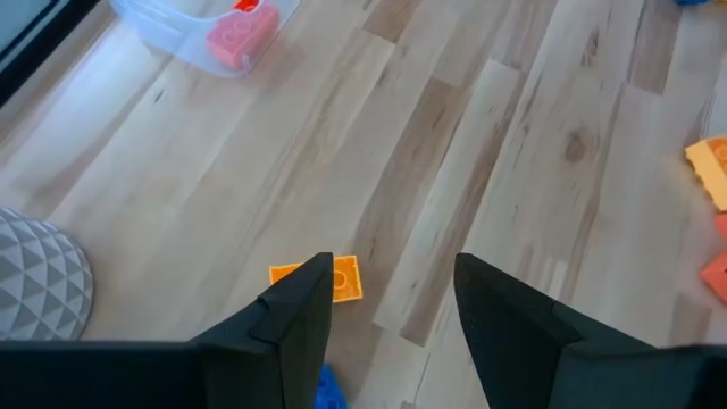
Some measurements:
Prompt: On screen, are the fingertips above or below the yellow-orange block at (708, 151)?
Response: Below.

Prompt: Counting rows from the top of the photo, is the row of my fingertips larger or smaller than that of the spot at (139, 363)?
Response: Smaller.

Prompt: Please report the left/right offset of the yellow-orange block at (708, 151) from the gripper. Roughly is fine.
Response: Right: 30 centimeters.

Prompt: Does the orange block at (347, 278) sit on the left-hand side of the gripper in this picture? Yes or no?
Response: Yes.

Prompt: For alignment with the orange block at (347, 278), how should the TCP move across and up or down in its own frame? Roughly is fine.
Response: Left: 2 centimeters, down: 8 centimeters.

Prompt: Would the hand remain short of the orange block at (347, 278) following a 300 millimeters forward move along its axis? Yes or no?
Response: No.

